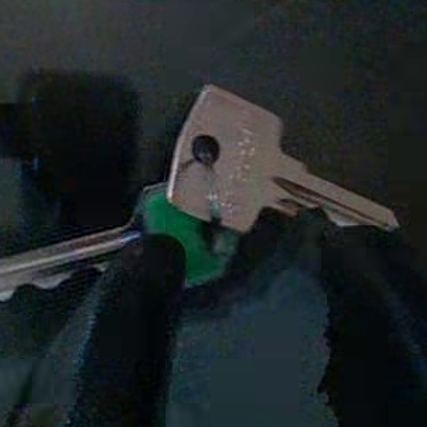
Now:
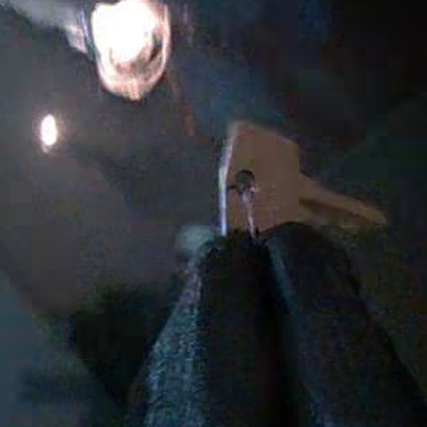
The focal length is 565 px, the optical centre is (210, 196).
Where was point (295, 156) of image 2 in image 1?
moved
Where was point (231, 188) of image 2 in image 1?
moved
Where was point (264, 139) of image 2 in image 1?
moved
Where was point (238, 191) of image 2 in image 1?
moved
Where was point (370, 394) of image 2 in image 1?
on the gripper
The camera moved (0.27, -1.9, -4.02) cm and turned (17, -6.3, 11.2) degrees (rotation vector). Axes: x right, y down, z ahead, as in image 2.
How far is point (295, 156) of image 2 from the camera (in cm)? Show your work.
Same point in image 1: it moved, so can't triangulate
Depth ~ 11.5 cm
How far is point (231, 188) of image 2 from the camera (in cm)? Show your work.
Same point in image 1: it moved, so can't triangulate
Depth ~ 11.1 cm
